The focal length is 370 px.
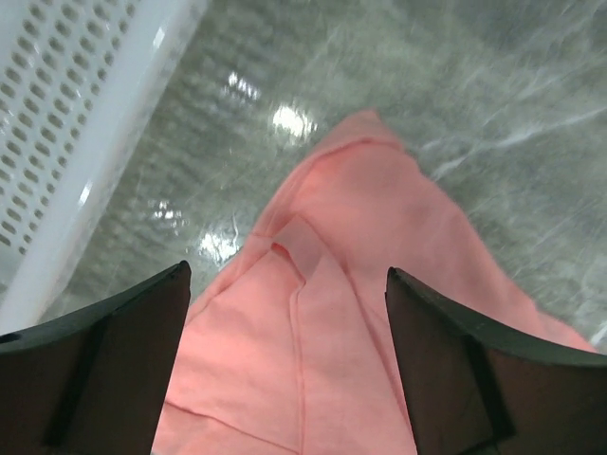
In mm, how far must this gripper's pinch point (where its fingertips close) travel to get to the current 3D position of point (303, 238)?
78

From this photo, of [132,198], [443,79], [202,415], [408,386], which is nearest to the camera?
[408,386]

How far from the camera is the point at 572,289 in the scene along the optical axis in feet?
0.726

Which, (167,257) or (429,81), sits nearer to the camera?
(429,81)

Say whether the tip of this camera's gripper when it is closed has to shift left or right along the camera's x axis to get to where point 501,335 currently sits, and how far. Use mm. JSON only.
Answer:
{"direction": "right", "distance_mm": 49}

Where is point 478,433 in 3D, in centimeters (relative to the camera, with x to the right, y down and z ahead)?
(3.5, 4.0, 7.2)

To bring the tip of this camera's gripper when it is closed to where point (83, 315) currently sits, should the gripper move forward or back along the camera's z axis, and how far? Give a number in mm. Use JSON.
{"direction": "back", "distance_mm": 57}

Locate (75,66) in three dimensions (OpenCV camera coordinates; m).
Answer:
(-0.128, -0.092, 0.207)

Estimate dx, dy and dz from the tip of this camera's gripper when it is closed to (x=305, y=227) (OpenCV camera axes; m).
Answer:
(0.008, -0.019, 0.075)

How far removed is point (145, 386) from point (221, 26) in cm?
18.4

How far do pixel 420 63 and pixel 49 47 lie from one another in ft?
0.676

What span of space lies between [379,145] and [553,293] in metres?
0.139

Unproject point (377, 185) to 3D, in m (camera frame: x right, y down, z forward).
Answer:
(0.043, -0.026, 0.216)

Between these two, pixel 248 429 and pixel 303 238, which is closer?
pixel 303 238

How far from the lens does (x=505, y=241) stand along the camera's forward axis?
218 millimetres

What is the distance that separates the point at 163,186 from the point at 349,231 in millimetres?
116

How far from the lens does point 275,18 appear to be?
0.199 m

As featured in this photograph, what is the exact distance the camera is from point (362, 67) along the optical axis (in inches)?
7.94

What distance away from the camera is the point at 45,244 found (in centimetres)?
23.4

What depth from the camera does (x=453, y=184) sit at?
0.697 ft

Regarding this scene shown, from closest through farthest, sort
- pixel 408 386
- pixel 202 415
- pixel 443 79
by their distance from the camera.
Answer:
pixel 408 386
pixel 443 79
pixel 202 415

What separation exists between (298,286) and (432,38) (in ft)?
0.524

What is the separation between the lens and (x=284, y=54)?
203 mm

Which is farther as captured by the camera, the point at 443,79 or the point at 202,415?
the point at 202,415

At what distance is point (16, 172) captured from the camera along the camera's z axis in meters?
0.224

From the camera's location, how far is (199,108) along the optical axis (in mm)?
213

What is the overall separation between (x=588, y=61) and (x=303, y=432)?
0.282 metres
